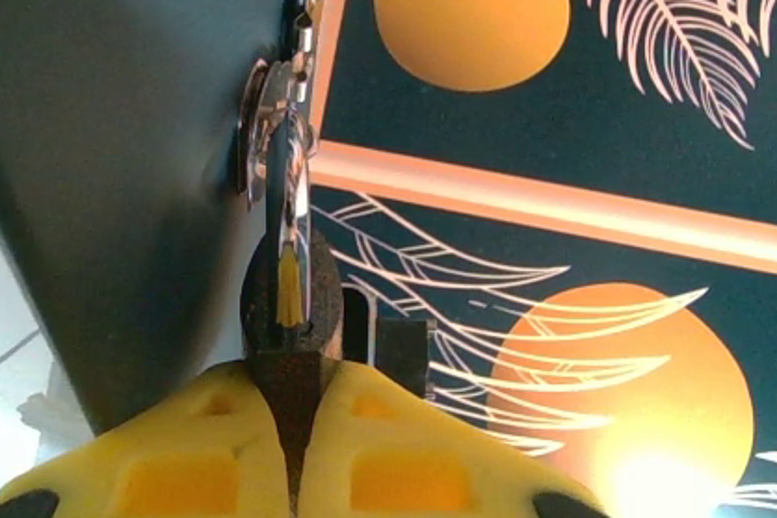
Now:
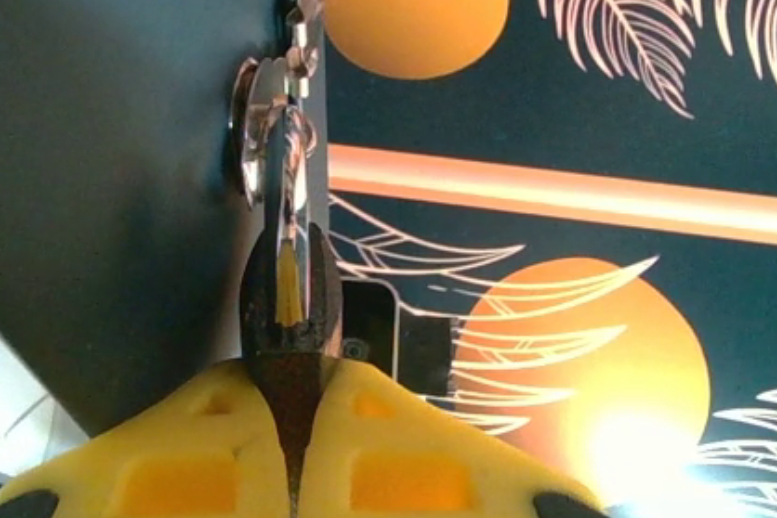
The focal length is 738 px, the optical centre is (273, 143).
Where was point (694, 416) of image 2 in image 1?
[734, 456]
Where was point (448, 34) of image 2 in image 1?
[507, 48]
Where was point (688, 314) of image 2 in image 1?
[736, 350]
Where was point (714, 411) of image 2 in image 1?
[757, 452]
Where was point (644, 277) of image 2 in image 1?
[691, 308]
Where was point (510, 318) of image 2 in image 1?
[550, 340]
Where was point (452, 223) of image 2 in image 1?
[497, 239]
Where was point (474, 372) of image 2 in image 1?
[510, 391]
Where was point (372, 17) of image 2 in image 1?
[430, 26]
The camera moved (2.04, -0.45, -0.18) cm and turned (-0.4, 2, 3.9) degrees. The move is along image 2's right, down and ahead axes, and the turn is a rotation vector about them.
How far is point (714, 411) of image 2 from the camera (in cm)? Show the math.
Same point in image 1: (757, 452)
Lens distortion: small
Corrected for the turn = (757, 452) rotated by (0.4, -2, -3.9) degrees = (739, 407)
Shift in x = 739 - 714 = 25 px
Pixels from centre = 739 - 273 = 466 px
Depth = (focal length * move right - pixels from centre * move ahead) / shift = (738 * 2.04 - 466 * (-0.18)) / 25 = (1505.52 - (-83.88)) / 25 = 1589.4 / 25 = 63.6 cm
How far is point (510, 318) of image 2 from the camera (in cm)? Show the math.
Same point in image 1: (550, 340)
Lens distortion: small
Corrected for the turn = (550, 340) rotated by (0.4, -2, -3.9) degrees = (533, 314)
Shift in x = 533 - 510 = 23 px
Pixels from centre = 533 - 273 = 260 px
Depth = (focal length * move right - pixels from centre * move ahead) / shift = (738 * 2.04 - 260 * (-0.18)) / 23 = (1505.52 - (-46.8)) / 23 = 1552.32 / 23 = 67.5 cm
